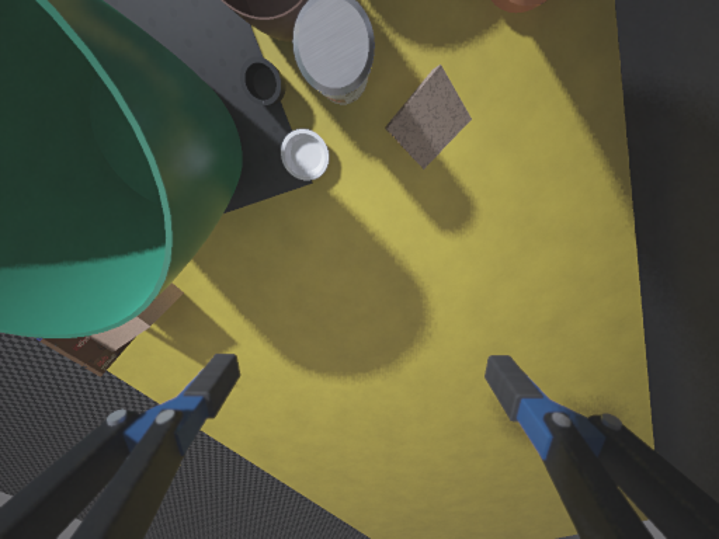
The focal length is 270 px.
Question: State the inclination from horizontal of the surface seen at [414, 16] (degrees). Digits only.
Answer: 0

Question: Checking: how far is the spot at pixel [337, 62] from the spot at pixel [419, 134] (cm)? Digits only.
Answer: 15

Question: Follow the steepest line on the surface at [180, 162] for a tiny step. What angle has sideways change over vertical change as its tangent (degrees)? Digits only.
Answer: 3

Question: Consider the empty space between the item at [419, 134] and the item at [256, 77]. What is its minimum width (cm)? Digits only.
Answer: 11

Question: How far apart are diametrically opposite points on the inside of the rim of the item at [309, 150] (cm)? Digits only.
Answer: 5

